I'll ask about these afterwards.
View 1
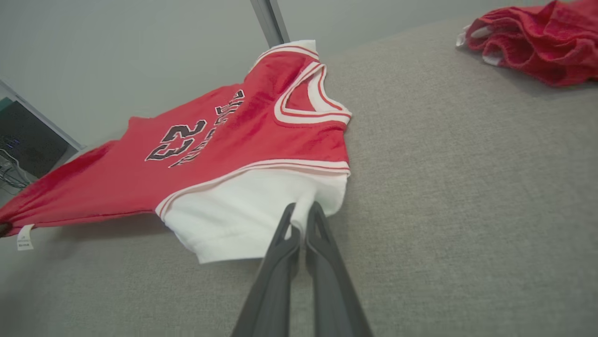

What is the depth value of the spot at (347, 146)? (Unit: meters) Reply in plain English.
Relative to the camera, the spot at (347, 146) sits at a depth of 0.22 metres.

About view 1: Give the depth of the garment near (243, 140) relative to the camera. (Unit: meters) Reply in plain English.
The garment near (243, 140) appears at a camera distance of 0.26 metres.

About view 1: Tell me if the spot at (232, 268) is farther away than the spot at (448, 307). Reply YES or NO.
YES.

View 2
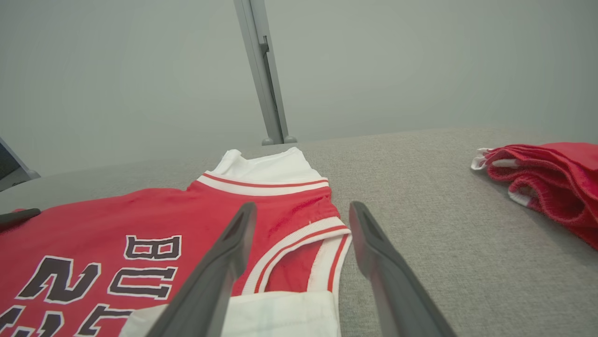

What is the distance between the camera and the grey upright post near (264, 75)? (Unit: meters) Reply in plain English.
Looking through the camera, the grey upright post near (264, 75) is about 0.62 metres away.

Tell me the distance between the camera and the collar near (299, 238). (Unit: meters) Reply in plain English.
The camera is separated from the collar near (299, 238) by 0.19 metres.

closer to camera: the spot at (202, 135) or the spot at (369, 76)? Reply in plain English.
Between the spot at (202, 135) and the spot at (369, 76), the one that comes first in depth is the spot at (369, 76).

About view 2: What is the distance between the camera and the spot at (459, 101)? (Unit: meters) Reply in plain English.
The distance from the camera to the spot at (459, 101) comes out to 0.60 metres.

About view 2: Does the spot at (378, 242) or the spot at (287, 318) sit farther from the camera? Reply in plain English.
In terms of distance to the camera, between the spot at (378, 242) and the spot at (287, 318) the larger belongs to the spot at (287, 318).

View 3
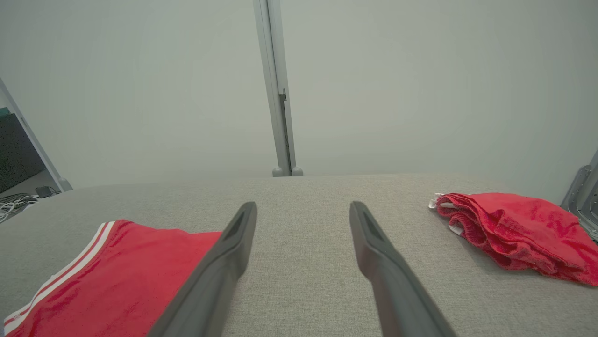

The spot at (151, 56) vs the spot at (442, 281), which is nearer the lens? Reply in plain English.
Depth-wise, of the spot at (151, 56) and the spot at (442, 281), the nearer is the spot at (442, 281).

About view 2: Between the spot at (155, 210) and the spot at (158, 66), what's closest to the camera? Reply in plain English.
Of the spot at (155, 210) and the spot at (158, 66), the camera is closer to the spot at (155, 210).

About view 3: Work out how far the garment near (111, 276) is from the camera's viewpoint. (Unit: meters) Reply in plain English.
From the lens, the garment near (111, 276) is about 0.25 metres away.

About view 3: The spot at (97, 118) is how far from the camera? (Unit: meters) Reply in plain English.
The estimated depth of the spot at (97, 118) from the camera is 0.82 metres.

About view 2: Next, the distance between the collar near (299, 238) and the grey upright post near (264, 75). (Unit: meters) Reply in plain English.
Taking depth into account, the collar near (299, 238) and the grey upright post near (264, 75) are 0.56 metres apart.

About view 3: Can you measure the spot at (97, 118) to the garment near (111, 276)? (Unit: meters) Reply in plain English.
The real-world distance between the spot at (97, 118) and the garment near (111, 276) is approximately 0.85 metres.

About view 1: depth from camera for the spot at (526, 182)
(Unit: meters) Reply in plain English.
Looking through the camera, the spot at (526, 182) is about 0.15 metres away.

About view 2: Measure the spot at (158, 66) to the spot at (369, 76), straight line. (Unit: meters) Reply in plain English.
The spot at (158, 66) and the spot at (369, 76) are 0.57 metres apart.

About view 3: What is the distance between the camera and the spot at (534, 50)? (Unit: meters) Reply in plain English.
From the lens, the spot at (534, 50) is about 0.57 metres away.

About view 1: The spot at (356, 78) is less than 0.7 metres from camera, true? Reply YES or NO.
YES.

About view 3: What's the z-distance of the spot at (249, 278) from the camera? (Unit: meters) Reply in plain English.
The photo places the spot at (249, 278) at a depth of 0.26 metres.

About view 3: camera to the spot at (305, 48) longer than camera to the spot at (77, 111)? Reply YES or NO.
NO.

